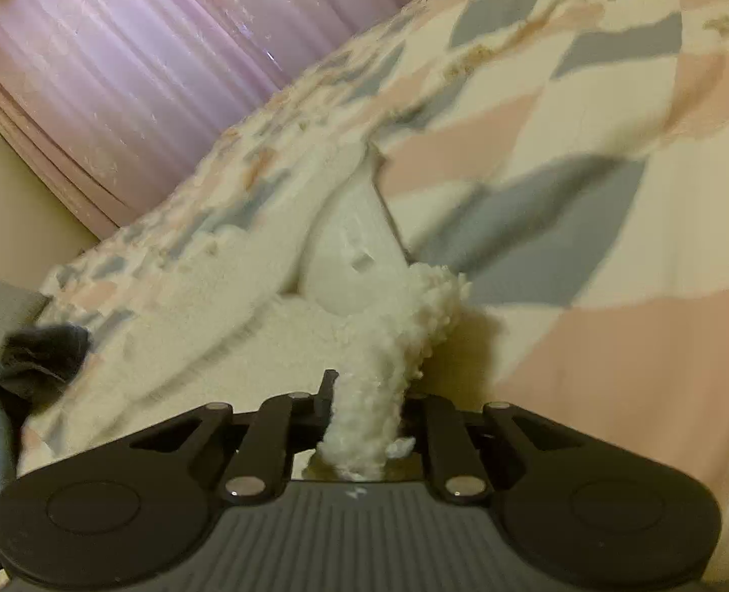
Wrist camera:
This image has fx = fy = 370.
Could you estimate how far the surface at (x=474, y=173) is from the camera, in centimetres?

24.5 cm

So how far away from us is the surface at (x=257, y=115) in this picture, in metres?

1.155 m

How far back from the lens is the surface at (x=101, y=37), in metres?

1.248 m

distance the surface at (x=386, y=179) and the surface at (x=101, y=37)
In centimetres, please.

210.8 cm

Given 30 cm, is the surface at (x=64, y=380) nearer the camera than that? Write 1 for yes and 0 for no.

0

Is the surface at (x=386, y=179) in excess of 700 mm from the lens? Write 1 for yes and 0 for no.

0

